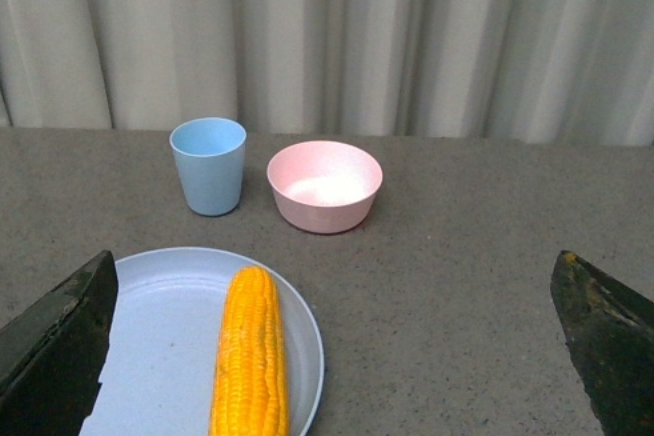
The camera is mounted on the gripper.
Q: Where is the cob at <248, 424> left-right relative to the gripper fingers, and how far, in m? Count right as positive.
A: -0.027
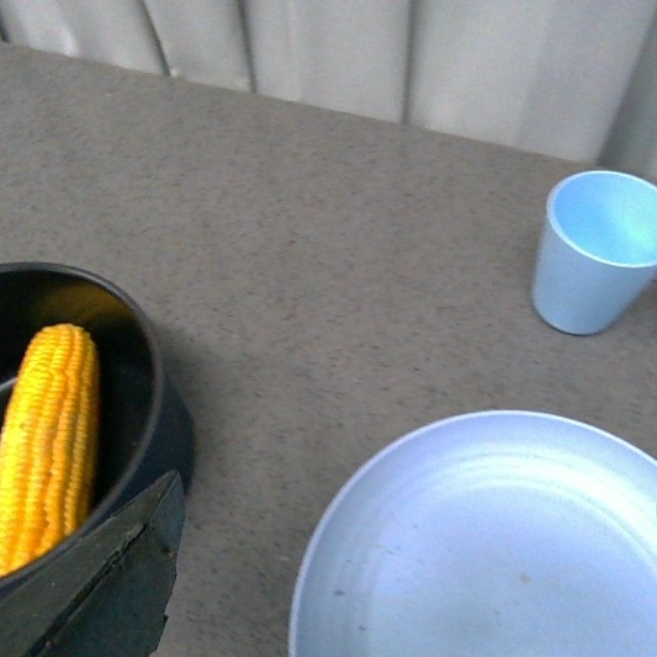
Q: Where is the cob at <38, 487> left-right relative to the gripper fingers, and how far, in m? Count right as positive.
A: -0.163
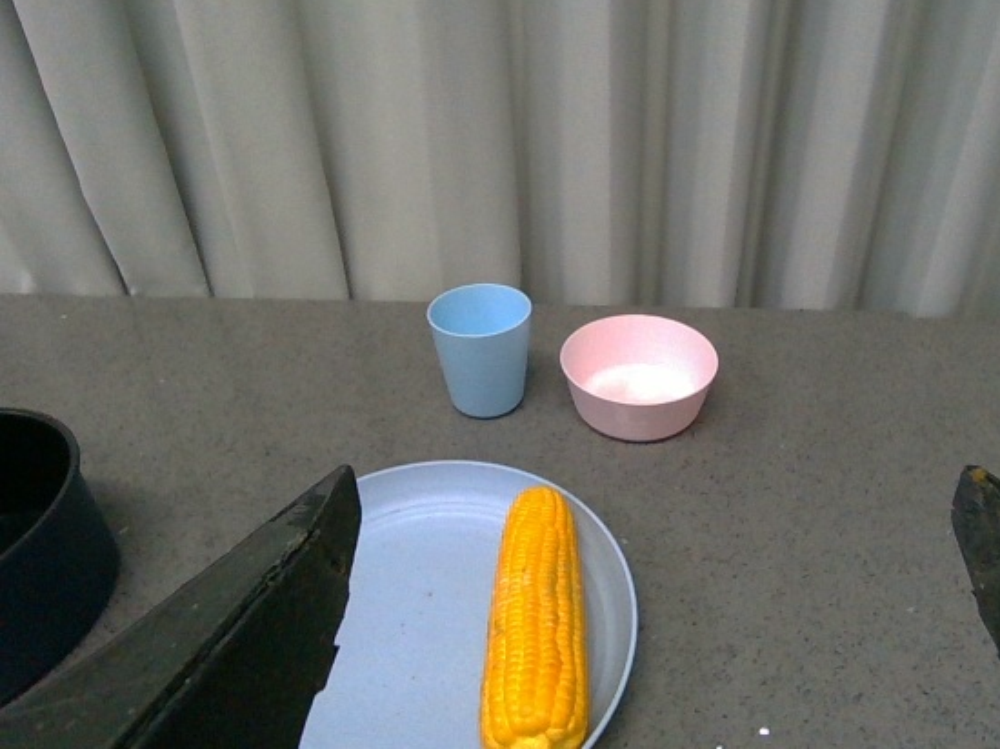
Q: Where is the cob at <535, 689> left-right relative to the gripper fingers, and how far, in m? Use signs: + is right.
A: -0.029
